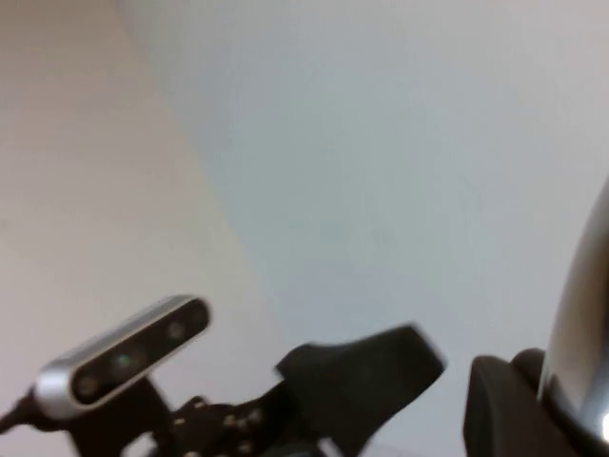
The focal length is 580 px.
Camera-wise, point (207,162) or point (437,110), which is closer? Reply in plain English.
Pretty sure it's point (437,110).

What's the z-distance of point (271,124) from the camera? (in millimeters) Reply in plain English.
824 millimetres or so.

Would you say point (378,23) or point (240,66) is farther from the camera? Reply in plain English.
I think point (240,66).

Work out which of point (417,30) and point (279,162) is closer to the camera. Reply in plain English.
I'd say point (417,30).

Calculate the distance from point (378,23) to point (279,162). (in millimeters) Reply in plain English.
It comes to 284 millimetres.

